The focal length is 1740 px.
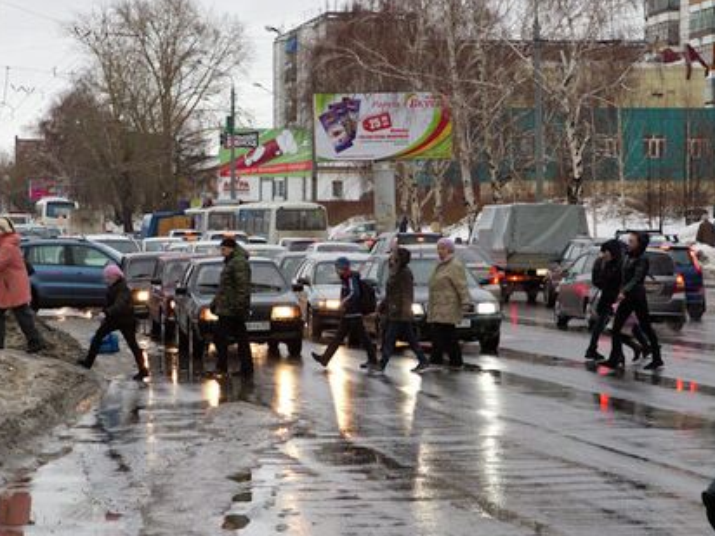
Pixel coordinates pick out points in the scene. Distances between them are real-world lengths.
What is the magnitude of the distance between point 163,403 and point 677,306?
15511mm

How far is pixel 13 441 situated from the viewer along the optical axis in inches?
586

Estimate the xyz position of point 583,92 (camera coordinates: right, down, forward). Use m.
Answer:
(9.00, -6.97, 69.59)

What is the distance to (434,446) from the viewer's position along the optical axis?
13973 millimetres

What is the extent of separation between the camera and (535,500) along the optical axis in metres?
10.9

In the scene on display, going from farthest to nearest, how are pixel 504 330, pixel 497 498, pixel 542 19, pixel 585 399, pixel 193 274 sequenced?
1. pixel 542 19
2. pixel 504 330
3. pixel 193 274
4. pixel 585 399
5. pixel 497 498

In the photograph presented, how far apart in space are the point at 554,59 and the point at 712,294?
83.0 feet

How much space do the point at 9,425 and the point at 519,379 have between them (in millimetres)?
7506

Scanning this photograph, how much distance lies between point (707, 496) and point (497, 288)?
27648mm

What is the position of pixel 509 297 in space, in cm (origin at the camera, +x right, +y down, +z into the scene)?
(399, 78, 4596)

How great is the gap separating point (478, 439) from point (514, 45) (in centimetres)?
5336

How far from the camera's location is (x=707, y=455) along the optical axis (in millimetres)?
13313

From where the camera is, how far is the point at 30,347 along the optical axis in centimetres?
2389

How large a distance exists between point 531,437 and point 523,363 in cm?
924

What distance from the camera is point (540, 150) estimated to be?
54.4m

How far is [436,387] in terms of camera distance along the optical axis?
19917 millimetres

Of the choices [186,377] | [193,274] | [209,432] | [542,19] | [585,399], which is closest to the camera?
[209,432]

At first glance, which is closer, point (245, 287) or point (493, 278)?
point (245, 287)

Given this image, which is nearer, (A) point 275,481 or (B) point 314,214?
(A) point 275,481

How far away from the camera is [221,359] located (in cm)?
2296

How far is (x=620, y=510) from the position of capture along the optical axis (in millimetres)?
10514

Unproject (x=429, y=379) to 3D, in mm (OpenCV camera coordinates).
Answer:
(878, 1355, 21261)
